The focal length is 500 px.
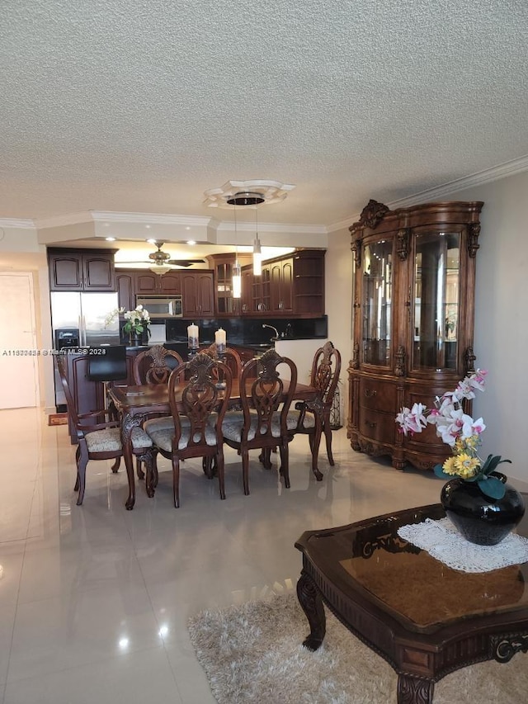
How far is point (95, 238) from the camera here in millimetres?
5270

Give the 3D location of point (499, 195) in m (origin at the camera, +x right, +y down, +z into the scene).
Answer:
(1.86, -1.24, 3.92)

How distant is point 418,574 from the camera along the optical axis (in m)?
1.72

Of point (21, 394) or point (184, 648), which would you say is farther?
point (21, 394)

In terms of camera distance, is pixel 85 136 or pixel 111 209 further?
pixel 111 209

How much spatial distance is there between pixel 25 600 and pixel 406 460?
3125 mm

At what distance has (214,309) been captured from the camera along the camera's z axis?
8750 millimetres

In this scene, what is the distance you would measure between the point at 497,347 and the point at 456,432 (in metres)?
2.47

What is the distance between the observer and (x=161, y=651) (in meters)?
2.05

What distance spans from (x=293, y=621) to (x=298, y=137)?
8.68 ft

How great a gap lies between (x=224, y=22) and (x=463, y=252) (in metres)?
2.89

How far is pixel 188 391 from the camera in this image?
3.50 m

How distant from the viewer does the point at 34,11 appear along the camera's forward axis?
1.73 m

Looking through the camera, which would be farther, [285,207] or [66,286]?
[66,286]

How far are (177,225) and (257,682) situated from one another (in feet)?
15.0

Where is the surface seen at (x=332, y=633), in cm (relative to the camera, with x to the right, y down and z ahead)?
(29, 120, 212)

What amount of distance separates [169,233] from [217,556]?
3670 millimetres

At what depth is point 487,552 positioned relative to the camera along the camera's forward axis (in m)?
1.83

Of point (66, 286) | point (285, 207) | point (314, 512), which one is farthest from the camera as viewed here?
point (66, 286)

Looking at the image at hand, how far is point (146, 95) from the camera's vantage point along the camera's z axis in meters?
2.42

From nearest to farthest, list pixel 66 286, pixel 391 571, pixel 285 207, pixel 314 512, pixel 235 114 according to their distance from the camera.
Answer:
pixel 391 571
pixel 235 114
pixel 314 512
pixel 285 207
pixel 66 286

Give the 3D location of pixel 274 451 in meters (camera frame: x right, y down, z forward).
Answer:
(0.10, 1.00, 5.02)

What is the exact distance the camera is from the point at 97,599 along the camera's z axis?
7.99 ft
